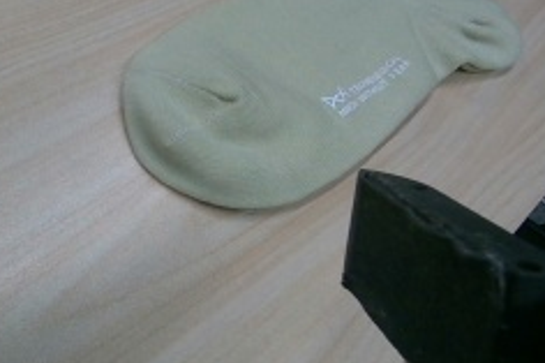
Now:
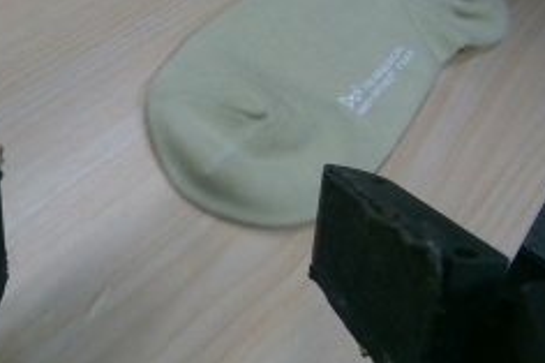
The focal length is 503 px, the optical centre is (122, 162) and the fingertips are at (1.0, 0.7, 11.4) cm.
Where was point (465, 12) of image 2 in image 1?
[473, 34]
